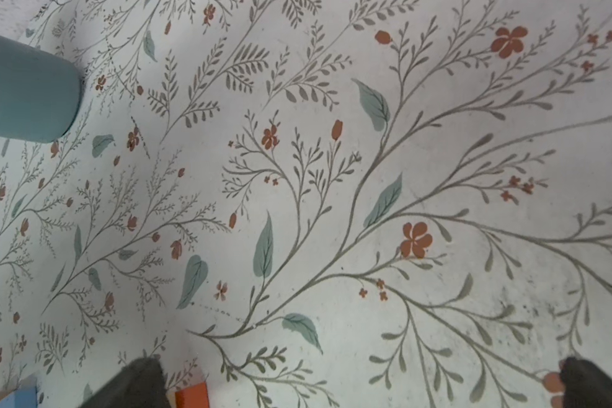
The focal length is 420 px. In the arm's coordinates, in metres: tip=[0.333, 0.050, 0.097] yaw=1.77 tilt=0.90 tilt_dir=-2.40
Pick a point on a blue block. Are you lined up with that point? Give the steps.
Blue block: at (18, 406)
Going straight down, the gripper lands at: (478, 334)
Offset right in the image ≈ -0.348 m
Offset up in the image ≈ -0.067 m
Image right, in the arm's axes = (cos(yaw), sin(yaw)) = (cos(1.77), sin(1.77)) = (-0.198, 0.980)
Image up, in the arm's axes = (-sin(yaw), cos(yaw)) = (-0.980, -0.198)
Move = offset right × image right + offset up × image up = -0.348 × (-0.198, 0.980) + (-0.067) × (-0.980, -0.198) = (0.135, -0.328) m
Target = tip + move = (0.333, 0.050) + (0.135, -0.328) = (0.468, -0.278) m
Distance to move = √(0.135² + (-0.328)²) = 0.355 m
Lined up (within 0.02 m)? 0.355 ≥ 0.02, so no
